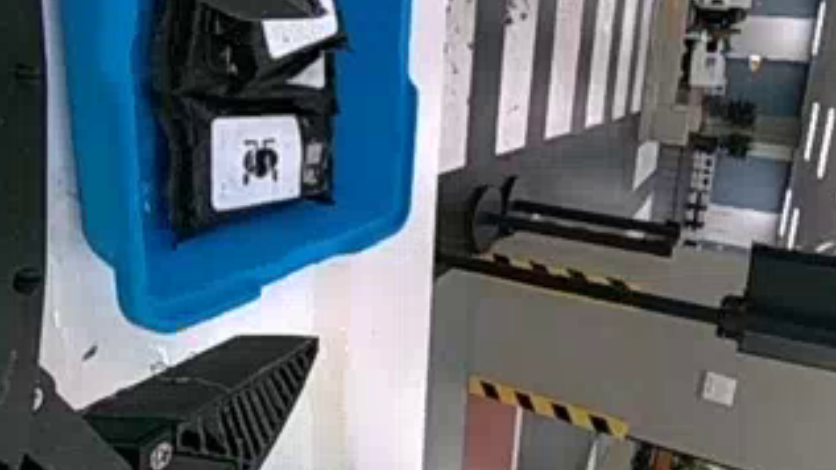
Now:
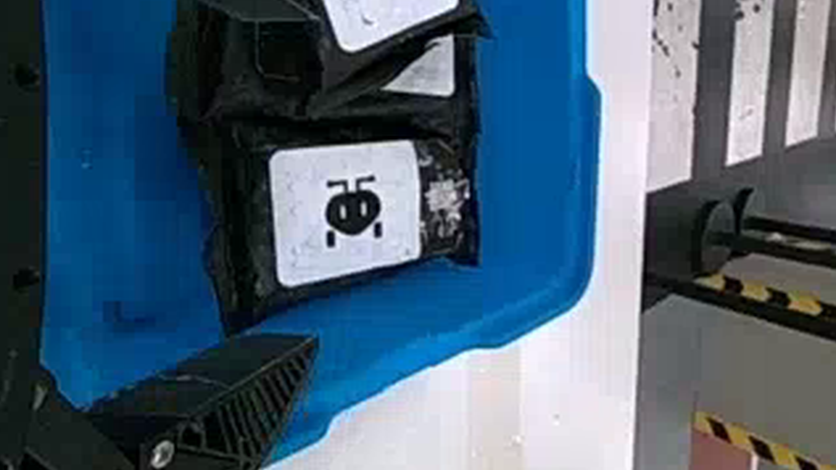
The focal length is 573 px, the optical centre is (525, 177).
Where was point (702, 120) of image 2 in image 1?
[476, 114]
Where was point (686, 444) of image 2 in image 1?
[463, 407]
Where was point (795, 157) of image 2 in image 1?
[552, 149]
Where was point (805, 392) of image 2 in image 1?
[559, 346]
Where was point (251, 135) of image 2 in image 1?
[198, 107]
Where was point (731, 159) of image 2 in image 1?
[500, 149]
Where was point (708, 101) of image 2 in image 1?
[482, 99]
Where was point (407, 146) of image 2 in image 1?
[293, 120]
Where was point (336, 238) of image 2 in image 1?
[249, 180]
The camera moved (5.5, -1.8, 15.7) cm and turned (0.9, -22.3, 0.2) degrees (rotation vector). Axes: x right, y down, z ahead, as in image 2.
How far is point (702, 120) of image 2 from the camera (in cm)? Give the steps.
Match in image 1: (476, 114)
Lens distortion: small
Without the rotation = (476, 114) rotated by (-0.9, 22.3, -0.2) degrees = (704, 120)
Disparity in x = 704 - 702 = 2 px, too small to triangulate
Depth ≈ 224.6 cm
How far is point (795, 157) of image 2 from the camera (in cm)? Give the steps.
Match in image 1: (552, 149)
Lens distortion: small
Without the rotation = (552, 149) rotated by (-0.9, 22.3, -0.2) degrees = (792, 155)
Disparity in x = 792 - 795 = -3 px, too small to triangulate
Depth ≈ 314.4 cm
